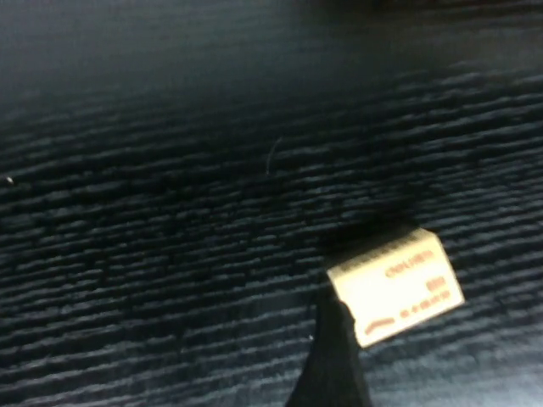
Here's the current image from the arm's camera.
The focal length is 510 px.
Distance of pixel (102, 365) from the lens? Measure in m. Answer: 0.154 m
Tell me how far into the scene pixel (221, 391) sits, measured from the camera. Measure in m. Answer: 0.156 m
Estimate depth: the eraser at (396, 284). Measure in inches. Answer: 5.6 in
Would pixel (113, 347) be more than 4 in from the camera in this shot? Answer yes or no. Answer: yes
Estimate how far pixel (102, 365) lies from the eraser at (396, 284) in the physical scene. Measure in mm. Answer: 90 mm
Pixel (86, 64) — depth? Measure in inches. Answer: 6.0 in
